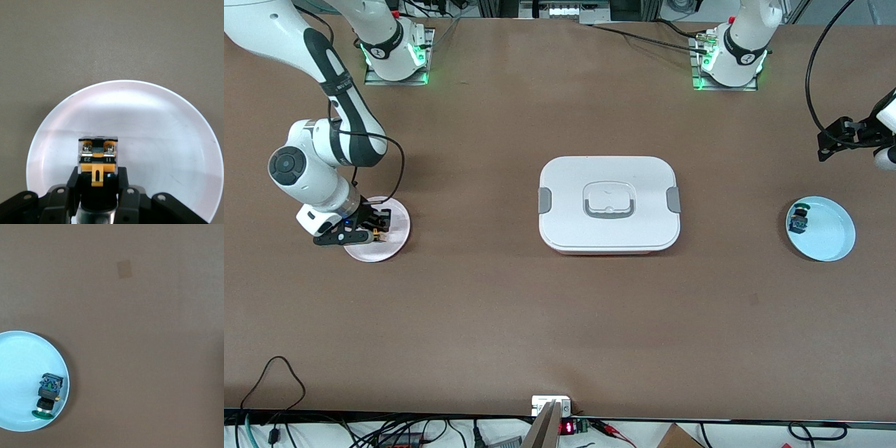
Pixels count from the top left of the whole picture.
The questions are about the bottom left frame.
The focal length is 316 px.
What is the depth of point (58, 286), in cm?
55.5
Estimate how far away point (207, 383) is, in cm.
56.5
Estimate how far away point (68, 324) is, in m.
0.563
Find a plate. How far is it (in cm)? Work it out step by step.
Location: (1, 385)
Opposite edges: (19, 330), (19, 431)
Size in the image = 431 - 330 = 101 px
True size ~ 18.4 cm
Depth = focal length * true size / size in the image = 316 * 18.4 / 101 = 57.6 cm
